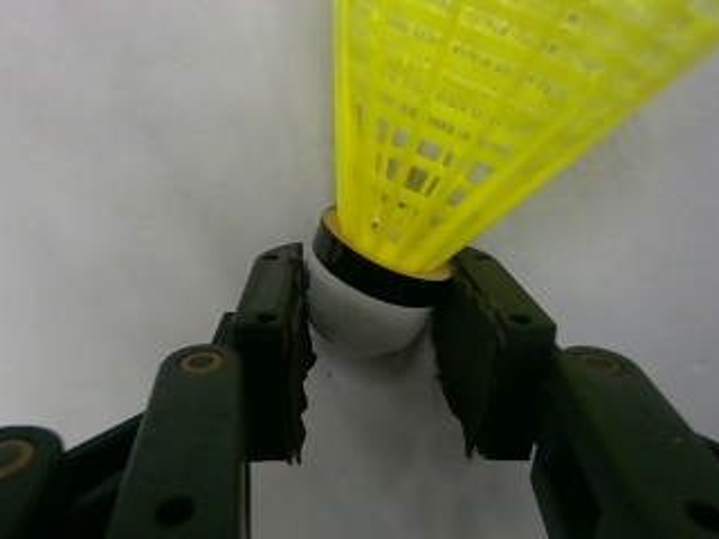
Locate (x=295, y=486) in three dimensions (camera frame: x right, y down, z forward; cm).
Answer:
(-1.6, 5.5, 12.2)

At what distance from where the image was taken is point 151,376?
119 millimetres

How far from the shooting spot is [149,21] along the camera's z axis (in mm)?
106

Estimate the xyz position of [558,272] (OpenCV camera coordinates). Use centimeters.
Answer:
(4.4, 0.1, 11.2)

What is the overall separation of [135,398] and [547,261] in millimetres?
105

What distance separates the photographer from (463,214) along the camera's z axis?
0.076m

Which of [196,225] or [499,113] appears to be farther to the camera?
[196,225]

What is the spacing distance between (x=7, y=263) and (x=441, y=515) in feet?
0.411

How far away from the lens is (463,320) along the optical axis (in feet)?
0.276

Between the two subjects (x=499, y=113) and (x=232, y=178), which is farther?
(x=232, y=178)

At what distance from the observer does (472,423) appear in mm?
79

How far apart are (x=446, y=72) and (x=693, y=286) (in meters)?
0.082

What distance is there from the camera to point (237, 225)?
112mm

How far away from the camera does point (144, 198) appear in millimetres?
112

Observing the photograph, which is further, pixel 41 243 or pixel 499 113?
pixel 41 243

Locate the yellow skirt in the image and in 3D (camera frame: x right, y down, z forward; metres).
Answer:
(479, 113), at (0.016, -0.021, 0.068)

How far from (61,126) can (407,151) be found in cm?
8.8

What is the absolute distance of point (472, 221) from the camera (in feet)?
0.254
